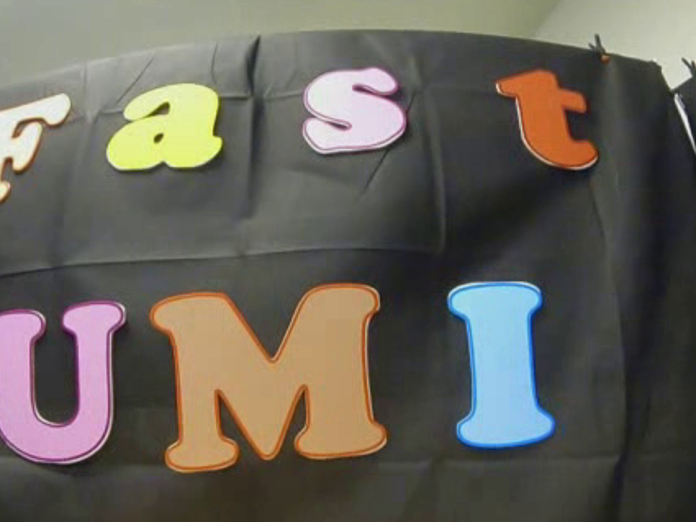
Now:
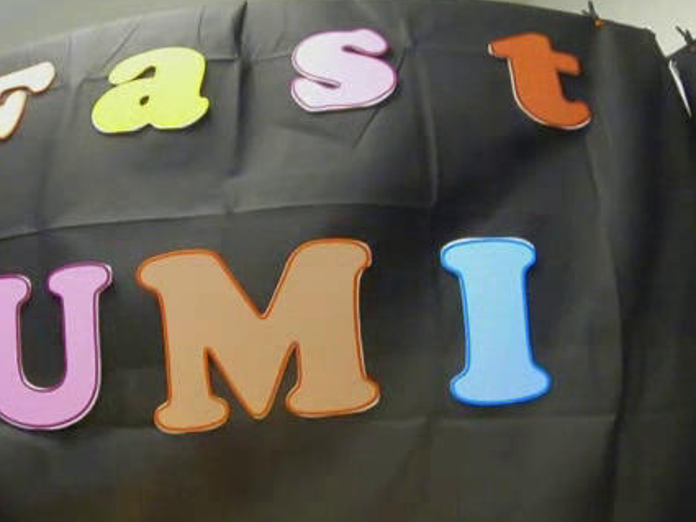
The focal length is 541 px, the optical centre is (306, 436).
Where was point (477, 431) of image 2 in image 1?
[482, 472]
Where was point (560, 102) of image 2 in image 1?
[567, 141]
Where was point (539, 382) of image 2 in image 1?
[544, 424]
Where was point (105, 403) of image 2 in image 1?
[116, 440]
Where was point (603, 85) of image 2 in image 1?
[609, 123]
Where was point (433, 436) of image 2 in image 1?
[438, 477]
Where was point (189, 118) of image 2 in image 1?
[202, 157]
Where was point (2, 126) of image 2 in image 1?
[18, 158]
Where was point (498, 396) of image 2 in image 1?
[503, 439]
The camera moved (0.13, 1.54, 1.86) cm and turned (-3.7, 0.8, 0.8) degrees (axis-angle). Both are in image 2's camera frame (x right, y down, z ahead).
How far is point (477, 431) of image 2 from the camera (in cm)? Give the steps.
Same point in image 1: (482, 472)
Lens distortion: small
With the camera's turn undone = (482, 472) rotated by (3.7, -0.8, -0.8) degrees = (474, 435)
Disparity in y = 435 - 431 = 4 px, too small to triangulate
Depth by eye: about 75.8 cm
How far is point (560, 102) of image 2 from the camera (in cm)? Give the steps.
Same point in image 1: (567, 141)
Lens distortion: too large to triangulate
Depth by eye: about 68.2 cm
